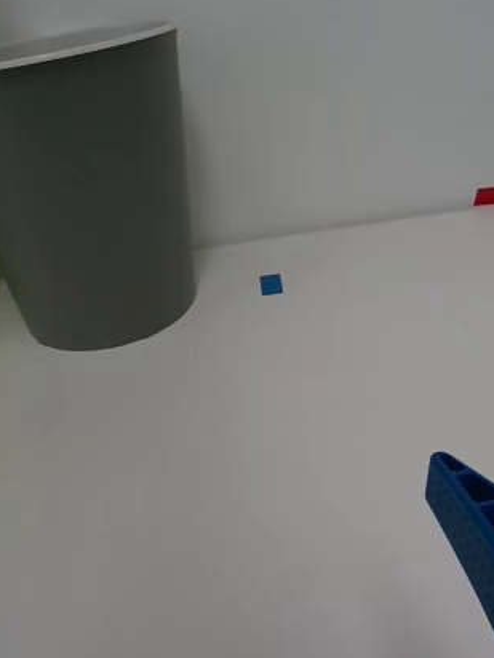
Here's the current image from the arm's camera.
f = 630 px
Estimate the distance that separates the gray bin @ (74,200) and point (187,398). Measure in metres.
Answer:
0.167m
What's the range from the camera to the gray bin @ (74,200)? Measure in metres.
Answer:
0.450m
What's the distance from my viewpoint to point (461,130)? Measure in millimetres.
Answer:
606mm
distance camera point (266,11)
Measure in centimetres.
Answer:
54.6cm
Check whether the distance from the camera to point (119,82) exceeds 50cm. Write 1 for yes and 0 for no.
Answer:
0
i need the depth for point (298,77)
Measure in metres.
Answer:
0.580m
